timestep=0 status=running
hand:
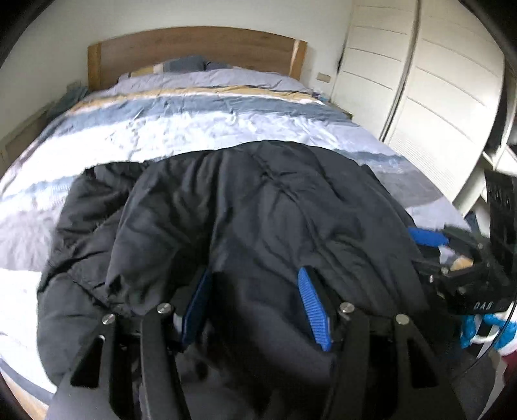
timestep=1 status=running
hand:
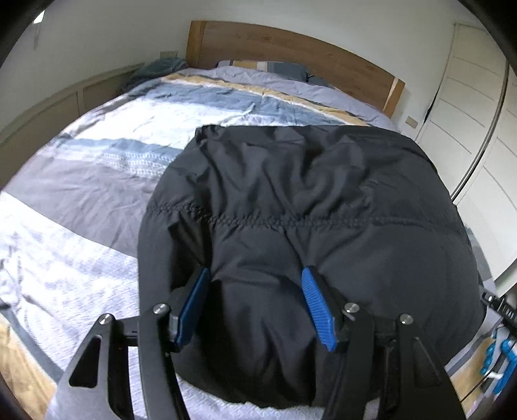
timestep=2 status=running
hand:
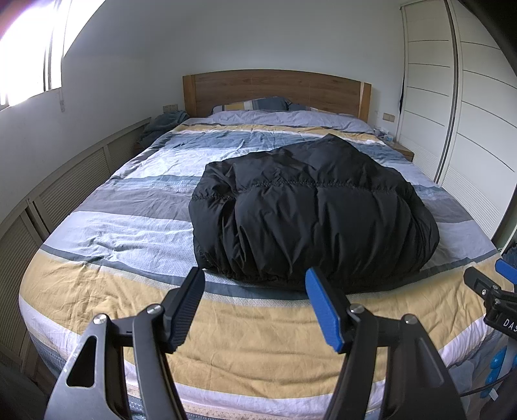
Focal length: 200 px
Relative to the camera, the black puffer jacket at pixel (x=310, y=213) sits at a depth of 29.3 cm.
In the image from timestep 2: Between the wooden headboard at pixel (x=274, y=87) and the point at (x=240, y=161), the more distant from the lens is the wooden headboard at pixel (x=274, y=87).
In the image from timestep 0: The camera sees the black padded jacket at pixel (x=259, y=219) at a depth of 16.1 cm.
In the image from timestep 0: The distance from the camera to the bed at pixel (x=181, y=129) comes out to 48.0 cm.
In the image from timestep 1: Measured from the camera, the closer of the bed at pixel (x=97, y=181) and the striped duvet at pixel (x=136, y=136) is the bed.
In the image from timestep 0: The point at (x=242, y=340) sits 9.8 cm from the camera.
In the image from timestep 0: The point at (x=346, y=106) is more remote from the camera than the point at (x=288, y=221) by 149.1 cm.
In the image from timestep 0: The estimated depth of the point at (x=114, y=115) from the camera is 55.8 cm.
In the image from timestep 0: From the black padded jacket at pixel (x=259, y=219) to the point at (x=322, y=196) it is 6.6 cm.
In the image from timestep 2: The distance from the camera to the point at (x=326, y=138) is 40.7 cm.
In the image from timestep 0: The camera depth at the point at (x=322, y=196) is 17.8 cm.
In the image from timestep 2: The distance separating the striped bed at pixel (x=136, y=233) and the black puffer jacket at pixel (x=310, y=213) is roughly 41.4 cm.
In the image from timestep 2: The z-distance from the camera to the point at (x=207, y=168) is 46.9 cm.
